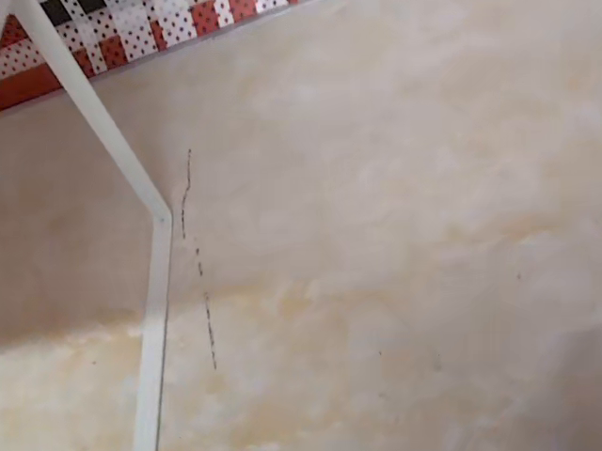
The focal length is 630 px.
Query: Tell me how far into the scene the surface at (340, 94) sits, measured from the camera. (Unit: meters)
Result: 0.394 m
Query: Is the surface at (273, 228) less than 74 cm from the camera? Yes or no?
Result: Yes
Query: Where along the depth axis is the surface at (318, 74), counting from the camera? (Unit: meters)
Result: 0.411 m
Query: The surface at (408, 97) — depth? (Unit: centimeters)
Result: 37.6 cm
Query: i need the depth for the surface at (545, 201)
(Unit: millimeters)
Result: 310 mm
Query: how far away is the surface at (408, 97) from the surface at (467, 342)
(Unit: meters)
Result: 0.151 m
